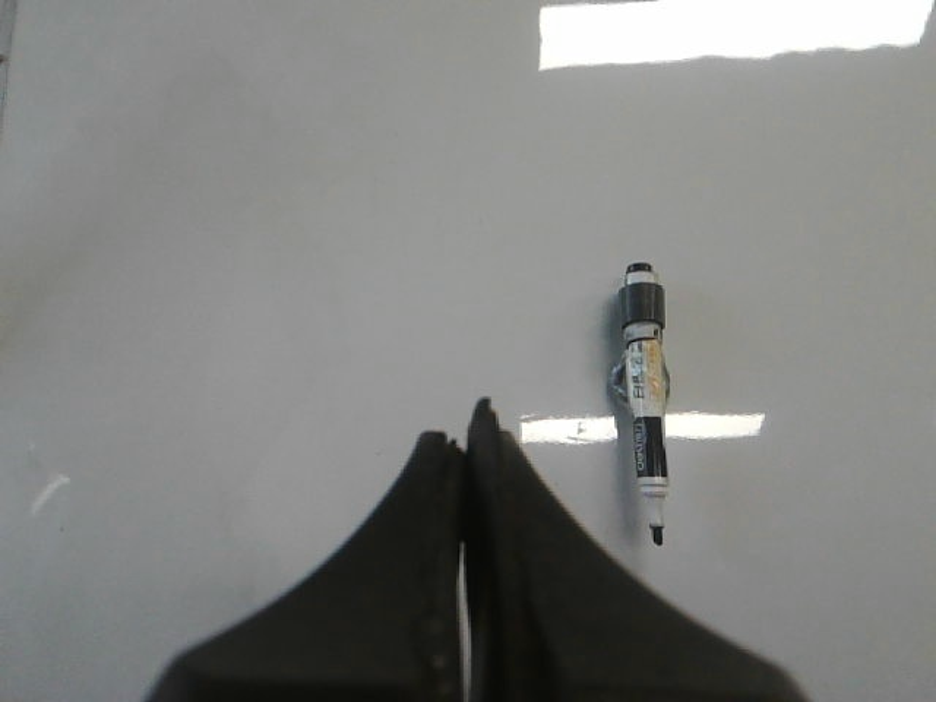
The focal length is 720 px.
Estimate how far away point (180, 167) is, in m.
0.413
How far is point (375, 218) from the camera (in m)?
0.405
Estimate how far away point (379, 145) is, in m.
0.416
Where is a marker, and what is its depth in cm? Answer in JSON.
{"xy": [641, 293], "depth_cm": 36.6}
